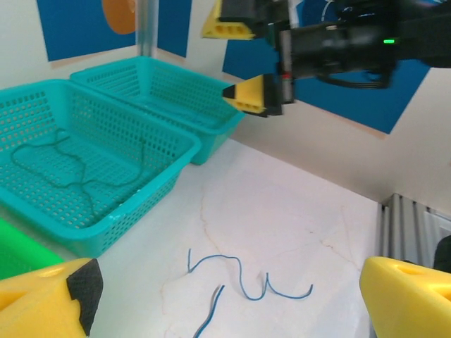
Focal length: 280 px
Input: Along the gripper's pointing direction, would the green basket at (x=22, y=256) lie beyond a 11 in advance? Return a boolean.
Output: False
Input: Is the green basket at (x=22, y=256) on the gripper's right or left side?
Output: left
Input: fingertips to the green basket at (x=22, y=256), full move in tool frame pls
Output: Left 7.9 in, down 4.8 in, forward 5.2 in
